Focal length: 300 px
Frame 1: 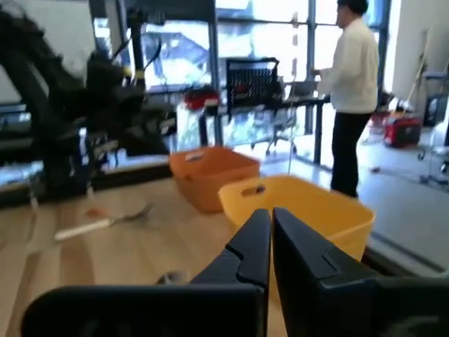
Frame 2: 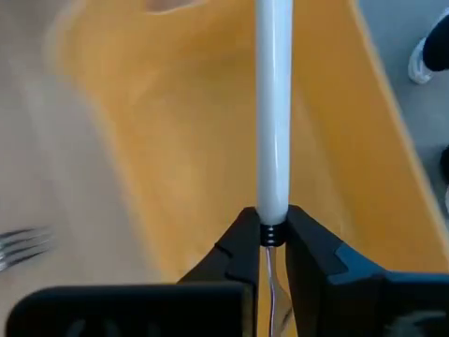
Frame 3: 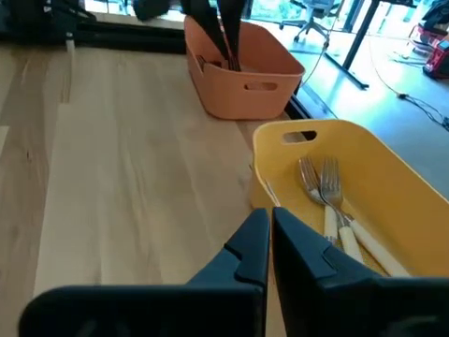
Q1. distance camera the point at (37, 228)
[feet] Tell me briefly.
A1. It's roughly 0.8 feet from the lens.

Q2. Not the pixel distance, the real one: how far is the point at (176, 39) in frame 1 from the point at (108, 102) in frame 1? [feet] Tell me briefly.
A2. approx 11.0 feet

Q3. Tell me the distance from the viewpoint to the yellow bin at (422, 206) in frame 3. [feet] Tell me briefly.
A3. It's 0.9 feet away.

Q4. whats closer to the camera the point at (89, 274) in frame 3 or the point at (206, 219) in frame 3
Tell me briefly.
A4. Going with the point at (89, 274) in frame 3.

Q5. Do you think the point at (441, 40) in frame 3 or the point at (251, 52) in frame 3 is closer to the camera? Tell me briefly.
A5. The point at (251, 52) in frame 3 is the nearer one.

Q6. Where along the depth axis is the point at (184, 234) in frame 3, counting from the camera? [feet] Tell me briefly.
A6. 0.9 feet, roughly.

